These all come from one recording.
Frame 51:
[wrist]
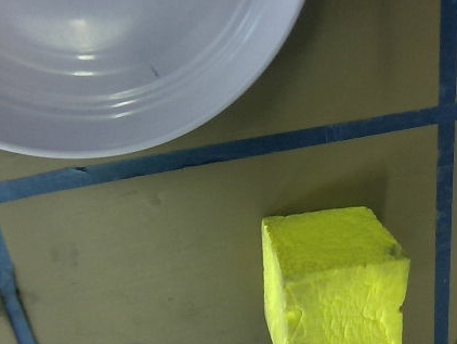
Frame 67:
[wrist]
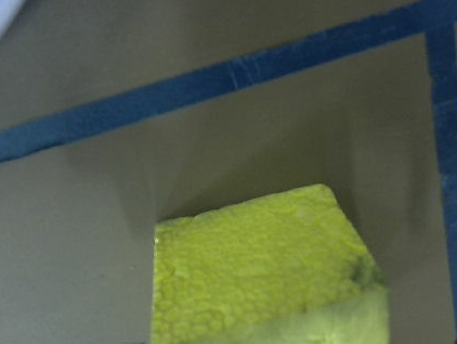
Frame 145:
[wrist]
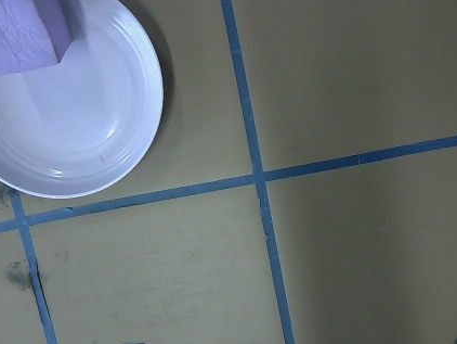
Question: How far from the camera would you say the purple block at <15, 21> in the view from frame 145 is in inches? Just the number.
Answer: 16.2

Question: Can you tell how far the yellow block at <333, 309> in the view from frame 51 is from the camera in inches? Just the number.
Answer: 8.8

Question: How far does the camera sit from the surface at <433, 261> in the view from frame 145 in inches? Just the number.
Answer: 19.2

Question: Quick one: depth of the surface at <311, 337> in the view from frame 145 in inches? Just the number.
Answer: 20.0

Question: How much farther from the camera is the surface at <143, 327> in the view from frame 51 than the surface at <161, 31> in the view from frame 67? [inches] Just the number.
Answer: 5.6

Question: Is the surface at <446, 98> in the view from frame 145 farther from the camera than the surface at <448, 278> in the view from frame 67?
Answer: Yes.

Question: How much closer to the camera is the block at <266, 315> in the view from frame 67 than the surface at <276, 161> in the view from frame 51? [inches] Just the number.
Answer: 5.5

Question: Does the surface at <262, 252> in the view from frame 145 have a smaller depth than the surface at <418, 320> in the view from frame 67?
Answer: No.

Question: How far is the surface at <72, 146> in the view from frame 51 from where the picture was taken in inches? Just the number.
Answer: 8.7

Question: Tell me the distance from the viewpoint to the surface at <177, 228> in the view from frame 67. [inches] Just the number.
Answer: 6.4

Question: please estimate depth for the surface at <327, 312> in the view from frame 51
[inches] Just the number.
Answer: 8.8

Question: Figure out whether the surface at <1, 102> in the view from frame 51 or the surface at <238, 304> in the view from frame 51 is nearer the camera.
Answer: surface at <1, 102> in the view from frame 51

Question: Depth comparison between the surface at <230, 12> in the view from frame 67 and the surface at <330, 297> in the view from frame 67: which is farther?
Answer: surface at <230, 12> in the view from frame 67

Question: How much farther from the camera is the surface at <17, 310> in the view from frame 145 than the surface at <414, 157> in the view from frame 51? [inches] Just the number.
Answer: 10.3

